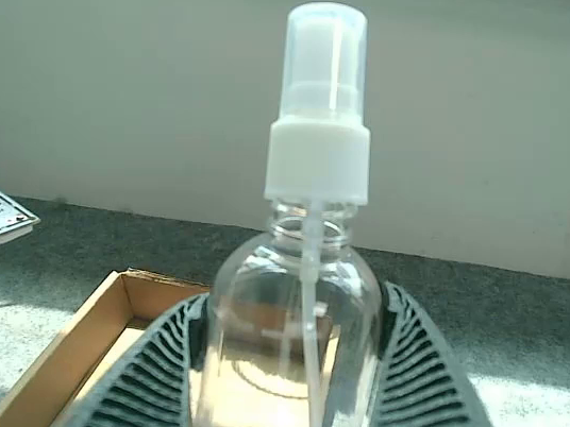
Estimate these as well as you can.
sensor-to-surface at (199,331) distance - 11 cm.
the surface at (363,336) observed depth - 11 cm.
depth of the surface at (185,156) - 42 cm.
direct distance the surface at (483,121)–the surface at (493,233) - 11 cm.
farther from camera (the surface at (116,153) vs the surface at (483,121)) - The surface at (116,153).
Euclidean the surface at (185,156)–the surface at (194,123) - 3 cm.
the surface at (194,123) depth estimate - 40 cm.
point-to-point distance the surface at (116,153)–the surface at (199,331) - 34 cm.
